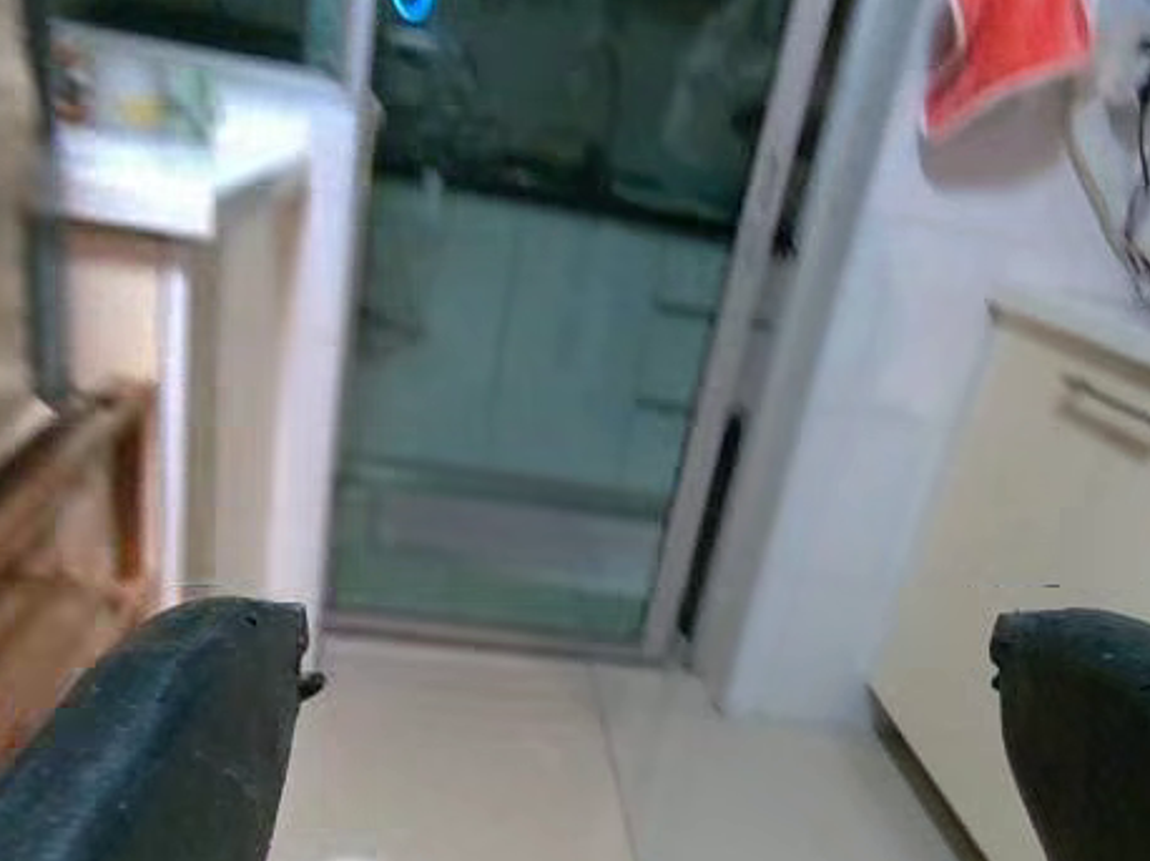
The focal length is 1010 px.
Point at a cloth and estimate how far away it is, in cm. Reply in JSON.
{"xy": [1020, 1], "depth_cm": 110.2}
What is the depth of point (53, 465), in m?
0.648
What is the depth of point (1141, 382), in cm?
105.5
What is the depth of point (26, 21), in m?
0.543
